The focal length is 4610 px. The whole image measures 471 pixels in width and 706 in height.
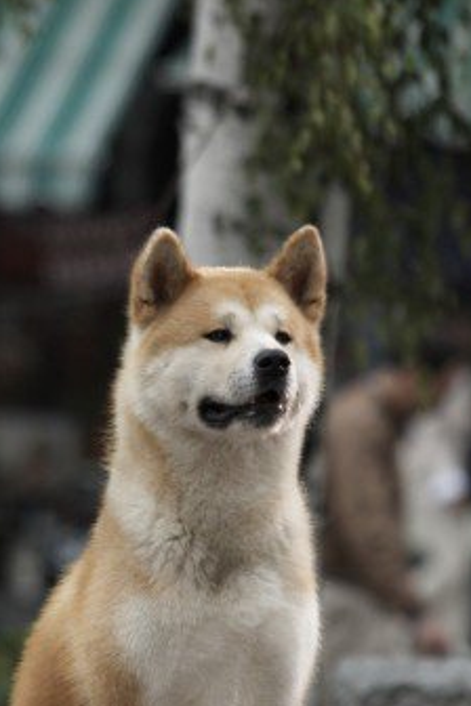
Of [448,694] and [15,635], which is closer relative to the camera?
[448,694]

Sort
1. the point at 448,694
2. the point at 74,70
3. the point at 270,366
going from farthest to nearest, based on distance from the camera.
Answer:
the point at 74,70 > the point at 448,694 > the point at 270,366

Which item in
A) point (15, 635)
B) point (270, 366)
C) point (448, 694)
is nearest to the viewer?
point (270, 366)

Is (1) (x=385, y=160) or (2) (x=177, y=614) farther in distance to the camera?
(1) (x=385, y=160)

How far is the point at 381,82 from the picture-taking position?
40.8ft

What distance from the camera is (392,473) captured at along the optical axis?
2050 centimetres

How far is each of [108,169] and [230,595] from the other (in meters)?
20.6

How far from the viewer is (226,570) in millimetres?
8258

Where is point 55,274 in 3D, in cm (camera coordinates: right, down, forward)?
(-114, -50, 2925)

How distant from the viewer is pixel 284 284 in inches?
344

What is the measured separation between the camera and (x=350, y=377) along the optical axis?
2640 cm

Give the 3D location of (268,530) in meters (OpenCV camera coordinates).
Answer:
(0.06, 0.32, 8.37)

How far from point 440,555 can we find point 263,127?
432 inches

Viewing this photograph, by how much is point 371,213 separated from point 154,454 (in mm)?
4902

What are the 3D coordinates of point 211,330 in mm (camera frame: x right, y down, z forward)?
(-43, -39, 8224)

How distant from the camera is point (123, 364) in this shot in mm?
8642

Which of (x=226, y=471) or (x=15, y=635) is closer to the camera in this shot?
(x=226, y=471)

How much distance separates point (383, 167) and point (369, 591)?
7.34m

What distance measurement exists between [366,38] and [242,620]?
370cm

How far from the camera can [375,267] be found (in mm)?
13776

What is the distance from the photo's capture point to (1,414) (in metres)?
30.1

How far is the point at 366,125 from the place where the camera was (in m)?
13.0

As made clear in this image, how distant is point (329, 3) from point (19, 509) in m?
18.4
